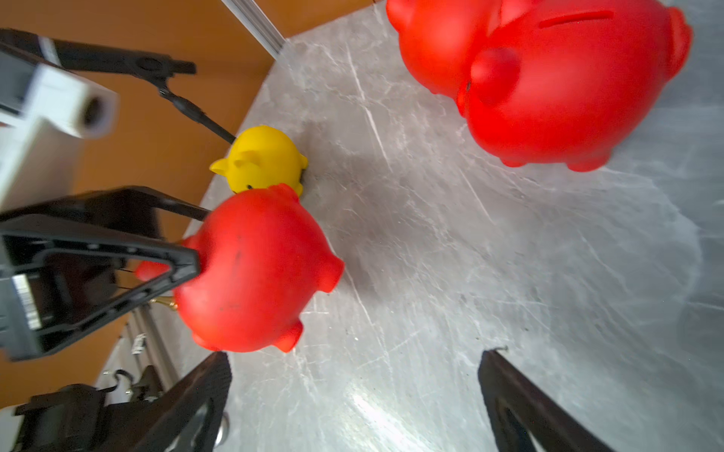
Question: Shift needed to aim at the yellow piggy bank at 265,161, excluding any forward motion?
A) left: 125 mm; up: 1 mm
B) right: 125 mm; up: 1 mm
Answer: A

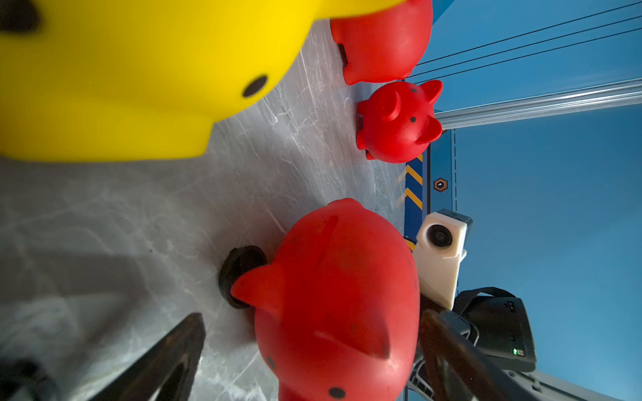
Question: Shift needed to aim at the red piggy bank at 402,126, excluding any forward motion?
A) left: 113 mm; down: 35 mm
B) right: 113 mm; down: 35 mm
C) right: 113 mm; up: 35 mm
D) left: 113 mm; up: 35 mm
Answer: C

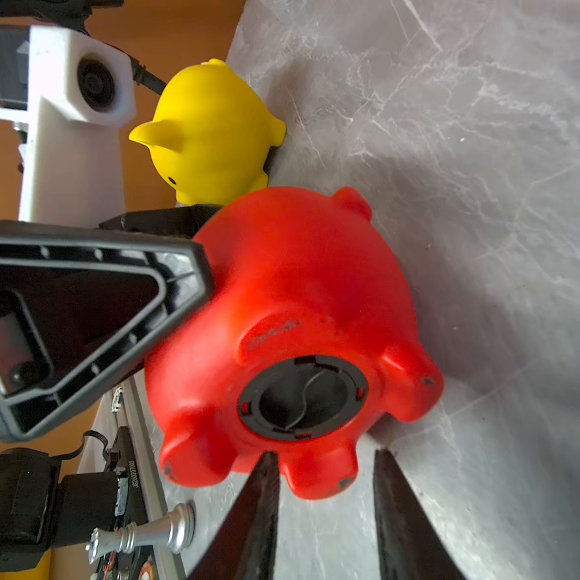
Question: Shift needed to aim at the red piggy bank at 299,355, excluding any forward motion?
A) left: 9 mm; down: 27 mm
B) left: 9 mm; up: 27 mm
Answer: B

